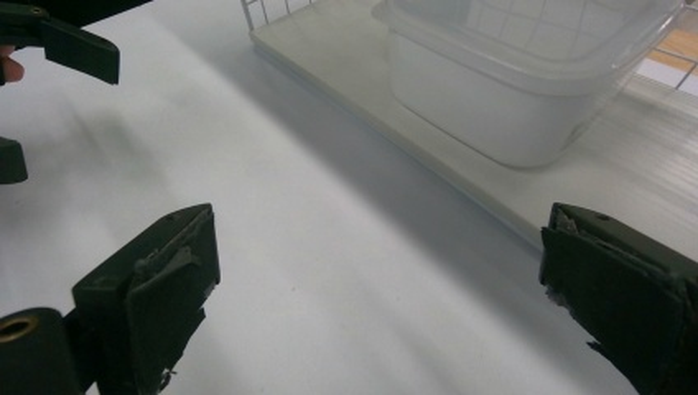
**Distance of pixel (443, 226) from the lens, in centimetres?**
20.1 cm

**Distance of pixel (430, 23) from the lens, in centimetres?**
17.9 cm

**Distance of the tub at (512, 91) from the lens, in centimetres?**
16.1 cm

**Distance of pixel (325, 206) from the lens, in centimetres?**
21.5 cm

